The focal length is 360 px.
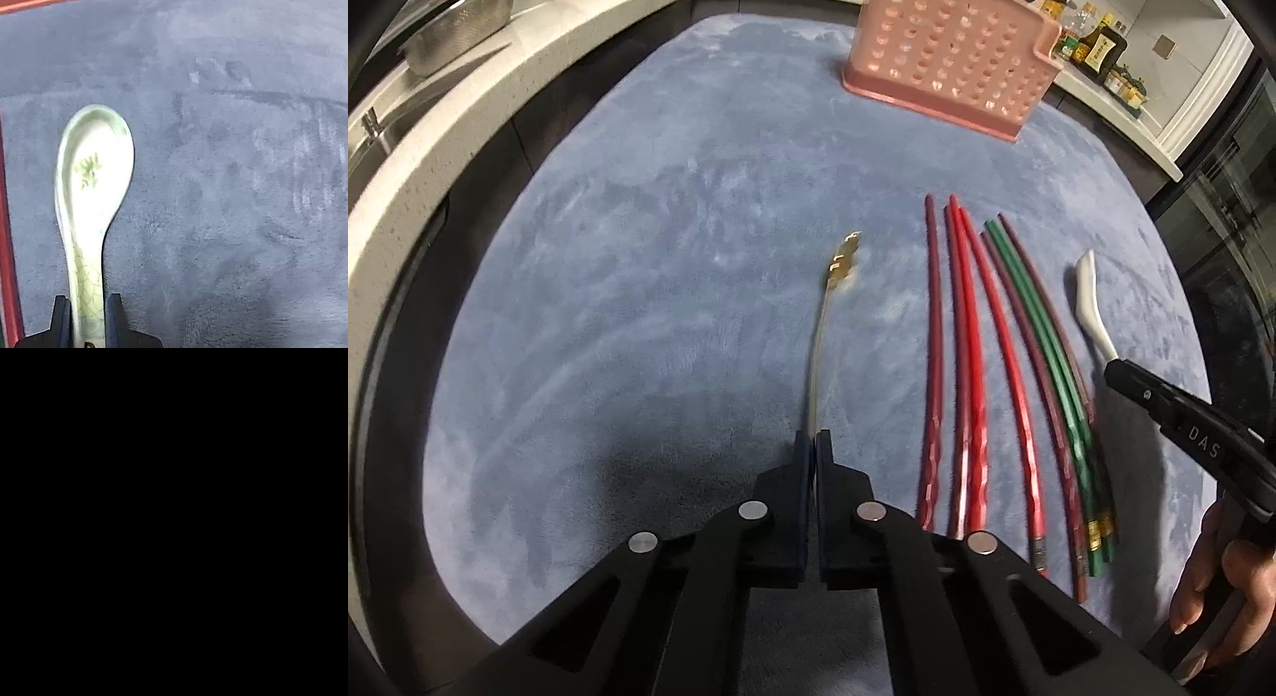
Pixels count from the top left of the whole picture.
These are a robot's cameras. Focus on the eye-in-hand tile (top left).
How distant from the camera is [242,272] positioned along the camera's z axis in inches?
5.48

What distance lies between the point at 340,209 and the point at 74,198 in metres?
0.121

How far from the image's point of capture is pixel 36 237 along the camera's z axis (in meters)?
0.146

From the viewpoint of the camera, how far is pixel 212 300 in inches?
5.22

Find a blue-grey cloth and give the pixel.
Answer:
(290, 178)

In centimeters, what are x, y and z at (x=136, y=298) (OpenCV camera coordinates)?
(-1.3, 4.8, 13.2)

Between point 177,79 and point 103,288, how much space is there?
0.122m

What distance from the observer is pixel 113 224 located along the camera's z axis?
15.0 centimetres

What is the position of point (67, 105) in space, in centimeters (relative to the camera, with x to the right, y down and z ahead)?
(-5.7, -3.9, 19.0)

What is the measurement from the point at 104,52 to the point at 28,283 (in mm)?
148

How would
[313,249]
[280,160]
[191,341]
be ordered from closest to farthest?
[191,341]
[313,249]
[280,160]

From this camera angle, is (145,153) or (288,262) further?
(145,153)

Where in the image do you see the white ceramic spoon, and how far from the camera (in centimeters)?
[94, 190], 14.9 centimeters

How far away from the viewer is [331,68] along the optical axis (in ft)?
0.694

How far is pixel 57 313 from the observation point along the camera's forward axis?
0.099m

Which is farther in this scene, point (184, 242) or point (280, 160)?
point (280, 160)

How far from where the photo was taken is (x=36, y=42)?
22.7 centimetres

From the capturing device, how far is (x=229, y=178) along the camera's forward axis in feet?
0.538

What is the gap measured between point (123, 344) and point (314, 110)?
0.525 feet
